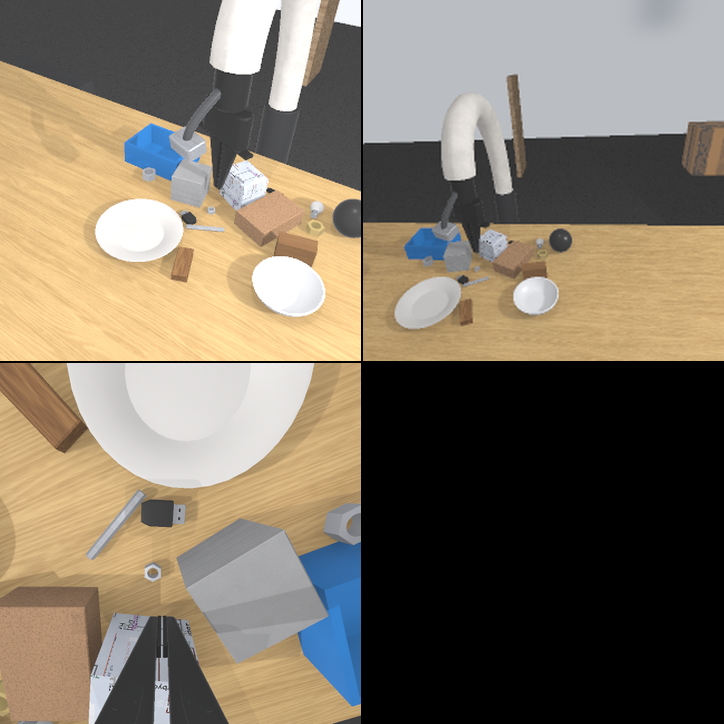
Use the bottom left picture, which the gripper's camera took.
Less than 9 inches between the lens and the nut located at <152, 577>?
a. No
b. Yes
b
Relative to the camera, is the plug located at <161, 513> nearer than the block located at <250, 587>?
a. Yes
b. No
b
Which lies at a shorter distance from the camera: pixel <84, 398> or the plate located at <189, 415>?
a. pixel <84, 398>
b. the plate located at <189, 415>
a
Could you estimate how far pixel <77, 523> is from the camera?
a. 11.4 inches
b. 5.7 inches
b
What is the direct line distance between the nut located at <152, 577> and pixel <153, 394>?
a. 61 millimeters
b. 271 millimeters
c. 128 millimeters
c
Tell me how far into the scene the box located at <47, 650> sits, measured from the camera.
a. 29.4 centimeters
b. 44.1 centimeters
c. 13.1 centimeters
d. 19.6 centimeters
c
